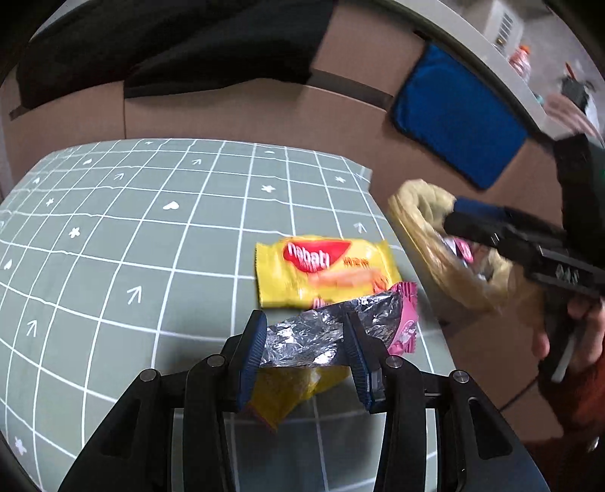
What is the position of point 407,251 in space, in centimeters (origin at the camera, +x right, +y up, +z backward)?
(11.8, 0.4, -24.5)

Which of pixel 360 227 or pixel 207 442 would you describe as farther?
pixel 360 227

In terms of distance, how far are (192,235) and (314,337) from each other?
0.417 feet

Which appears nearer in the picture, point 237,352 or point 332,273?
point 237,352

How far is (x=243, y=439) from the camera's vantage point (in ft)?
0.293

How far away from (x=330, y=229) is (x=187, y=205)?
5.48 inches

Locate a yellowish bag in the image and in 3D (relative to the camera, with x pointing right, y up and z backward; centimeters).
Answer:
(434, 243), at (14.0, 1.3, -22.1)

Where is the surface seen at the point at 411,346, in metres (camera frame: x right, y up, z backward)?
(0.060, -0.051, -0.113)

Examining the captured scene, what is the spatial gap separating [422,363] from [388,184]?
35.6cm

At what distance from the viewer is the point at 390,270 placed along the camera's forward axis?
17.2 centimetres

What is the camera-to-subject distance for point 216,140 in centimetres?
30.3

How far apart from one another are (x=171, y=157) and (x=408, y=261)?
12.15 inches

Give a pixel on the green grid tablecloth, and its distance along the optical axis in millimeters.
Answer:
(151, 235), 160 millimeters

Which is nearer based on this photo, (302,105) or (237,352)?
(237,352)

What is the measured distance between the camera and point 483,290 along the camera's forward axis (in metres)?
0.196

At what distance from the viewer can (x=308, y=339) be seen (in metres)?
0.110

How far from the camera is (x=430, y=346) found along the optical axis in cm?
15.9

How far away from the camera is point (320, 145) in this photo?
13.76 inches

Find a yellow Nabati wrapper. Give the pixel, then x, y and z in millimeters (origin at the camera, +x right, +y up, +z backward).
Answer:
(321,271), at (12, -11, -159)

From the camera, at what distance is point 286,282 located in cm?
15.0
